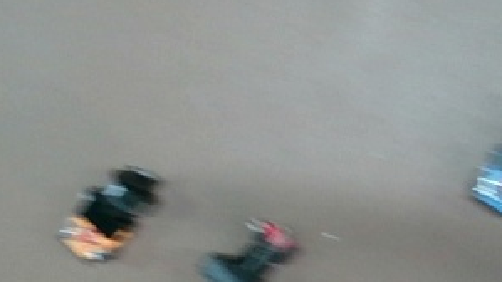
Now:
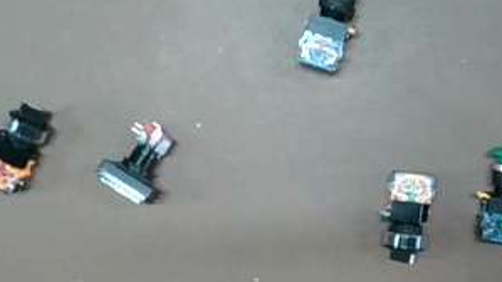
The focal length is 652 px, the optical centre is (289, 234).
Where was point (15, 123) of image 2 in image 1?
[113, 185]
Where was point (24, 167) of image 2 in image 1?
[111, 236]
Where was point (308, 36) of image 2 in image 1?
[490, 169]
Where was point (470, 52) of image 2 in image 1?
out of view
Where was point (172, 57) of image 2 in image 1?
[317, 151]
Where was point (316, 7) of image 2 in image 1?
out of view
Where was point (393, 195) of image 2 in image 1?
out of view
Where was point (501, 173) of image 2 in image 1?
out of view
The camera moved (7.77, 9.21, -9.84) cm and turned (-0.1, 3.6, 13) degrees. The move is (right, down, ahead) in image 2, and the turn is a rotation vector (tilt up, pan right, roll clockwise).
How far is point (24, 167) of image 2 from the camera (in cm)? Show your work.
In image 1: (111, 236)
Lens distortion: small
Corrected for the turn = (111, 236) rotated by (0.1, -3.6, -13) degrees = (72, 280)
Shift in y = 280 - 167 = 113 px
Pixels from centre = 280 - 234 = 46 px
Depth = (focal length * move down - pixels from centre * move ahead) / shift = (652 * 9.21 - 46 * (-9.84)) / 113 = (6004.92 - (-452.64)) / 113 = 6457.56 / 113 = 57.1 cm
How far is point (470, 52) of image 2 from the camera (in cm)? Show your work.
In image 1: out of view, so can't triangulate
Depth by eye ≈ 53.9 cm
